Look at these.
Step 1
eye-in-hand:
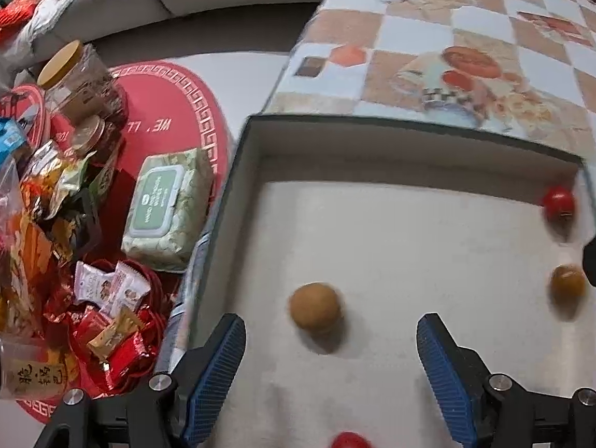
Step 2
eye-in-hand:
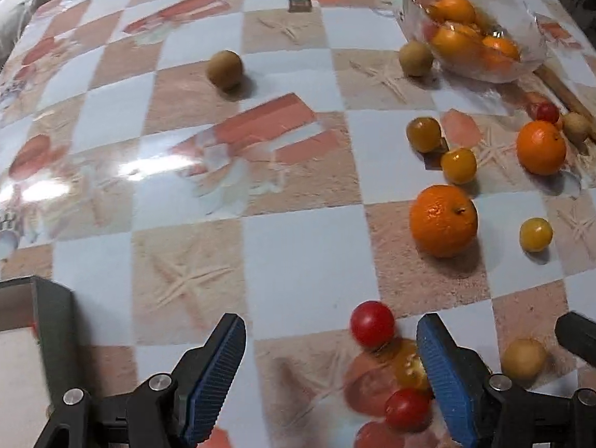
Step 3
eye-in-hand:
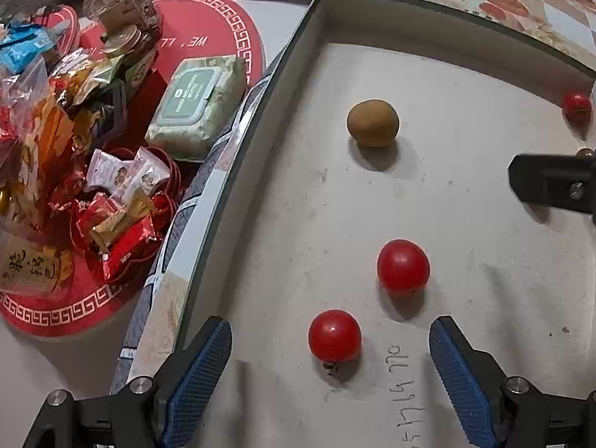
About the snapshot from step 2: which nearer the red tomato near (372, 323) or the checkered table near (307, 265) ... red tomato
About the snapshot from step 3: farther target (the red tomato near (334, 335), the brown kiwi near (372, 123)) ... brown kiwi
